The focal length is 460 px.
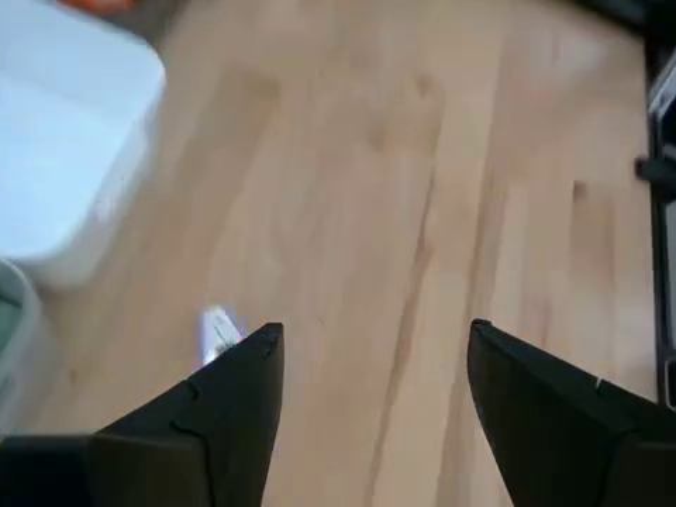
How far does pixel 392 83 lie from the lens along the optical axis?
1.325ft

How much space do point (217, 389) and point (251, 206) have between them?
10.28 inches

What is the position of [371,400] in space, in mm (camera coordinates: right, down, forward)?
(22, 97, 299)

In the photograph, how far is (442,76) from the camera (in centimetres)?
42.6

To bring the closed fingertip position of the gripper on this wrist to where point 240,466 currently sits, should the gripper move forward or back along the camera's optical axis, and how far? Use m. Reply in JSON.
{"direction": "back", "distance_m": 0.037}

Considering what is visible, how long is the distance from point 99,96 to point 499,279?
1.036 feet

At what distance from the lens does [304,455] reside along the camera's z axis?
0.275m

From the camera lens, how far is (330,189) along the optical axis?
1.138ft

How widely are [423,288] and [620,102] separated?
34.1 cm

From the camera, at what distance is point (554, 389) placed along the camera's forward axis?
2.83 inches

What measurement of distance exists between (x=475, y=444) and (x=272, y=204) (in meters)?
0.218

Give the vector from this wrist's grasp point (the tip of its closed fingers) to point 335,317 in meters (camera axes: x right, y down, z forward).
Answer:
(-0.010, 0.024, 0.203)

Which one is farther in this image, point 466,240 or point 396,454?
point 466,240

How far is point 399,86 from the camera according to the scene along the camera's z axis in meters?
0.406

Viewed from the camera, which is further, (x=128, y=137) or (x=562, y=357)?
(x=562, y=357)

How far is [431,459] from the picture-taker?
0.975 ft

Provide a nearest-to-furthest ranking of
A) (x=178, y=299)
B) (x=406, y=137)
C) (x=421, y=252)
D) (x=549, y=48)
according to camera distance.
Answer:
(x=178, y=299), (x=421, y=252), (x=406, y=137), (x=549, y=48)

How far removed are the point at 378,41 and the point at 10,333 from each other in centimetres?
36.4

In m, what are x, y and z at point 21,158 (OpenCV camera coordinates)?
(-0.201, -0.060, 0.285)

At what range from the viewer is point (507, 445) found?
8.7 cm

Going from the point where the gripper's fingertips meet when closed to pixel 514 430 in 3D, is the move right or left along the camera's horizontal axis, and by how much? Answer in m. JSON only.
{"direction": "right", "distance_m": 0.024}

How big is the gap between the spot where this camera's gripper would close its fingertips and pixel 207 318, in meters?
0.192

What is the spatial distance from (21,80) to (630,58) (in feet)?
1.977

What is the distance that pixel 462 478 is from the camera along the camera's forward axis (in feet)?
0.980

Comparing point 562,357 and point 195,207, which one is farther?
point 562,357

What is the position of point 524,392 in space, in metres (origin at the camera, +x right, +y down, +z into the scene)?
(0.033, 0.024, 0.080)

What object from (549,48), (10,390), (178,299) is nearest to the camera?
(10,390)
